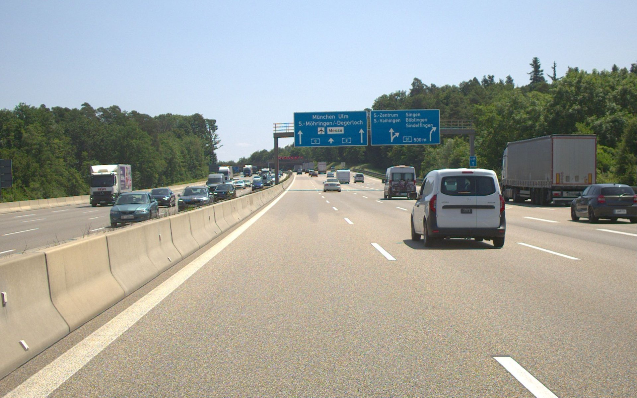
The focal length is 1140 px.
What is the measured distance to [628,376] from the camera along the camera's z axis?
29.4ft

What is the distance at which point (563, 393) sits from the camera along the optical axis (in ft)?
26.9

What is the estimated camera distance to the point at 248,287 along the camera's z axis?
1624 centimetres

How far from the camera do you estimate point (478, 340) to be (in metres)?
10.9

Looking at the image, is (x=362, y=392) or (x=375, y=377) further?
(x=375, y=377)

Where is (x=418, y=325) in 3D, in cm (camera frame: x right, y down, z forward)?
(108, 137, 1203)

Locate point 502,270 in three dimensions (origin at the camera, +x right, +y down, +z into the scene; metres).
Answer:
(3.13, 1.27, 19.14)

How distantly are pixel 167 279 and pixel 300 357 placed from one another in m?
7.74

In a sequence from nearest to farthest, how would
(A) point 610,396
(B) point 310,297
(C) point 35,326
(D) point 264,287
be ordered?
(A) point 610,396 < (C) point 35,326 < (B) point 310,297 < (D) point 264,287

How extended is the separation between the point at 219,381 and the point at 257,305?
527 cm

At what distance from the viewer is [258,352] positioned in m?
10.2

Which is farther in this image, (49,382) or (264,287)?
(264,287)

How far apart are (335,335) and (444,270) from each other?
8207 mm

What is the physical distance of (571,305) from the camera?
14007 millimetres

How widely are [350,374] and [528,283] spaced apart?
8.41m

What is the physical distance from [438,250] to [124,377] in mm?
16076

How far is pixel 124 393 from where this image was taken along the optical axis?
8.16 m

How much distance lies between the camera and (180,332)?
11437mm

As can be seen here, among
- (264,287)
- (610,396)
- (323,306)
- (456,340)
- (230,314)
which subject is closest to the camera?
(610,396)

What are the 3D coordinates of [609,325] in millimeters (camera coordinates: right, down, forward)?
(3119, 1376, 12076)

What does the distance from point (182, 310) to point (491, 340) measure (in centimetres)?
406

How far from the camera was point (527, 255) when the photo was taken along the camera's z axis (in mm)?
22968

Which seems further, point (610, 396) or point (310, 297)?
point (310, 297)
